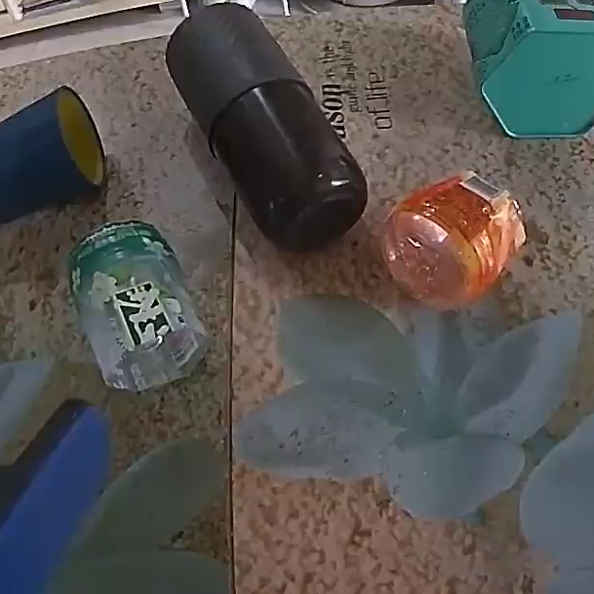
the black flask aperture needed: 7 cm
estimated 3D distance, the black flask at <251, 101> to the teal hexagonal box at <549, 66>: 19 cm
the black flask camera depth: 34 cm
